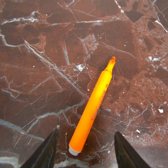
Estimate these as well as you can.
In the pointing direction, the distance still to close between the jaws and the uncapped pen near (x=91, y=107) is 0.026 m.
